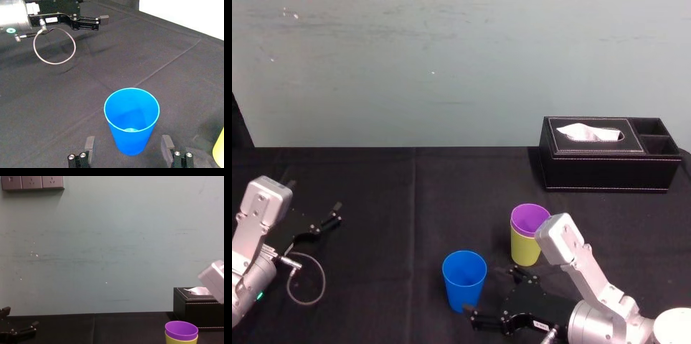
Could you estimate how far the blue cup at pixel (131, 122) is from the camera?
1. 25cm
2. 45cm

1

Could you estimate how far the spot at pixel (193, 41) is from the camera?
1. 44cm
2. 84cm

1

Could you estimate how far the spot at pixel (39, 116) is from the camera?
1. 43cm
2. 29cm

2

